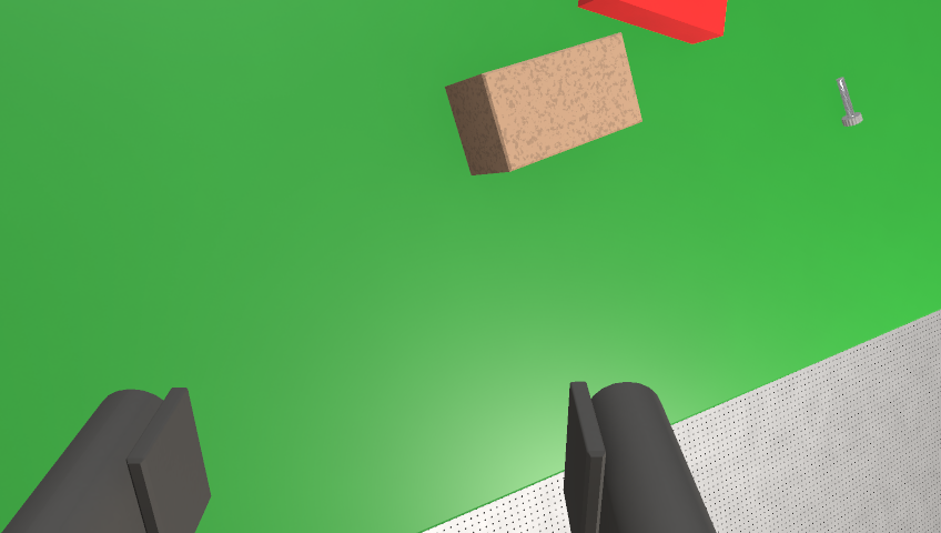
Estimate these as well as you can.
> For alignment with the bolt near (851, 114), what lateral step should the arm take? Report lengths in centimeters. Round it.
Right: 22 centimeters.
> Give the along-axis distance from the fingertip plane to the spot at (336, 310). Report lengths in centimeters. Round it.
14 centimeters.
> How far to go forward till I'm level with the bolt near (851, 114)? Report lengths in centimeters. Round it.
29 centimeters.
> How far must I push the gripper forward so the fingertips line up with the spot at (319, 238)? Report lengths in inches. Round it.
6 inches.
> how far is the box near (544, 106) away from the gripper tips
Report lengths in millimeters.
174 millimeters.
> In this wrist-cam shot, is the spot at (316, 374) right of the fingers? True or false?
False.
